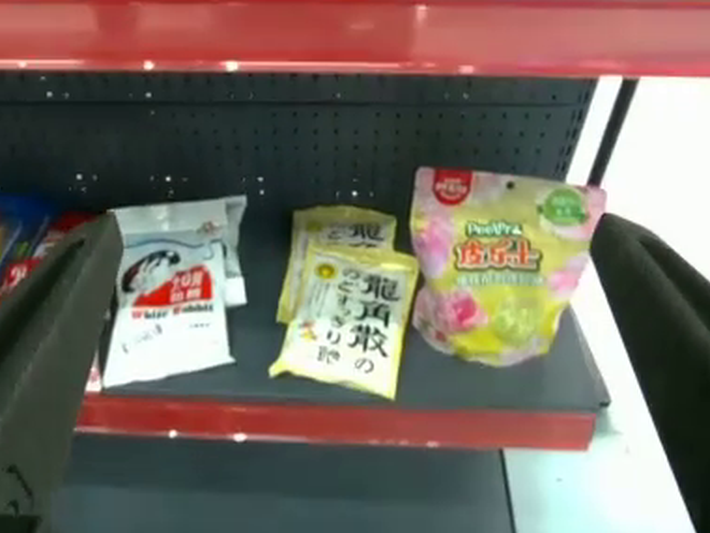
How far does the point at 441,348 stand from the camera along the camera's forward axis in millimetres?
681

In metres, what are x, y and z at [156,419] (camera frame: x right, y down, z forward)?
(-0.208, 0.162, 0.634)

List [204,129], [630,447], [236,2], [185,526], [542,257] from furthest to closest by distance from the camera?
[630,447] > [185,526] > [204,129] > [542,257] > [236,2]

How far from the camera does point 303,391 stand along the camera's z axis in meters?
0.636

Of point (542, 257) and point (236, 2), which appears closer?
point (236, 2)

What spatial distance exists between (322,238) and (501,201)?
0.257 m

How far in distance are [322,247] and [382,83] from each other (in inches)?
8.09

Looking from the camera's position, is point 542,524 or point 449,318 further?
point 542,524

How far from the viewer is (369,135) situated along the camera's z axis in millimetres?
743

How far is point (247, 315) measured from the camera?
701mm

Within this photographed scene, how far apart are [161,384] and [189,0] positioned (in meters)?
0.422

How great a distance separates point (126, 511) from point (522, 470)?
0.702m

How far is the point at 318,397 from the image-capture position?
0.632 m

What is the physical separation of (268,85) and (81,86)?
0.724ft

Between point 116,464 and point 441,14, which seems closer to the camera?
point 441,14

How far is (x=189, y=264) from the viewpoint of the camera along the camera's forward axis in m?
0.692

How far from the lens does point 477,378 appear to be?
665mm

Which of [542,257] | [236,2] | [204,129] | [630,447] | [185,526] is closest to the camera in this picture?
[236,2]

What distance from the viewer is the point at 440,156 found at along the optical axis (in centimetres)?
76.7

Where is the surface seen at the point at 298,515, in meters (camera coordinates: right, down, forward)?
(-0.089, 0.389, 0.958)

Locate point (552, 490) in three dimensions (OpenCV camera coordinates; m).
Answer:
(0.356, 0.407, 1.145)

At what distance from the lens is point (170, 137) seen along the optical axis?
74.4 cm

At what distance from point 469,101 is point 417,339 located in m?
0.279
